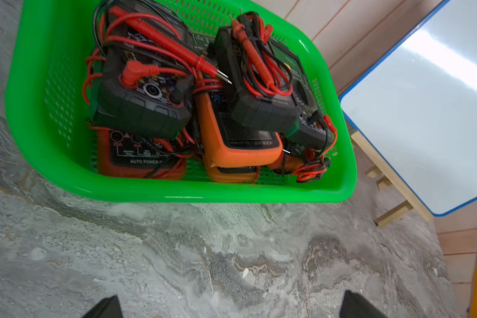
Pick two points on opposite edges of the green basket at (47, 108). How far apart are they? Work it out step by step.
Real size ≈ 37.6 cm
Opposite edges: (8, 78), (331, 80)
Size in pixels = sqrt((331 - 8)^2 + (80 - 78)^2) = 323 px
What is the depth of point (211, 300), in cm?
26.4
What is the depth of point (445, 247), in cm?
62.0
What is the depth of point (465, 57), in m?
0.32
